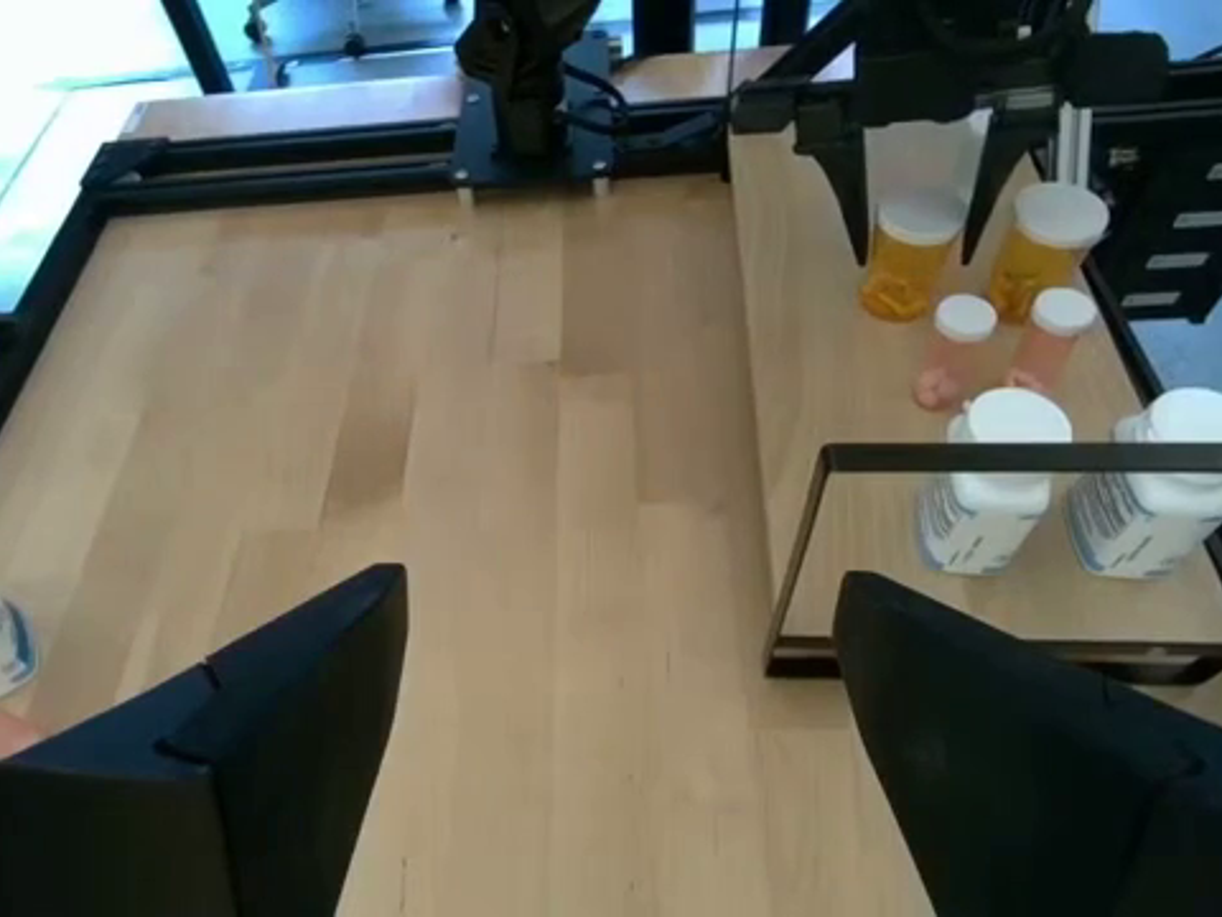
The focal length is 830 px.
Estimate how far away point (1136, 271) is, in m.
0.707
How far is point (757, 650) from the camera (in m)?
0.418
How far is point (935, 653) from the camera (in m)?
0.082
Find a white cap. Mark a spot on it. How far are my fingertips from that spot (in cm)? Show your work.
Where the fingertips would meet: pixel (625, 610), depth ≈ 11.0 cm
White cap: pixel (1060, 207), depth ≈ 42.7 cm
Forward = object depth - fingertip depth = 42.7 - 11.0 = 31.7 cm
Right of the fingertips ≈ 25.7 cm
Down from the fingertips ≈ -15.5 cm
Straight-line distance = √(forward² + right² + down²) = √(31.7² + 25.7² + (-15.5)²) = 43.7 cm
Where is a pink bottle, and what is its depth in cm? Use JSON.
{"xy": [963, 317], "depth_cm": 39.3}
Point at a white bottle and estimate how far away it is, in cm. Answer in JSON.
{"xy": [981, 510], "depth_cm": 34.1}
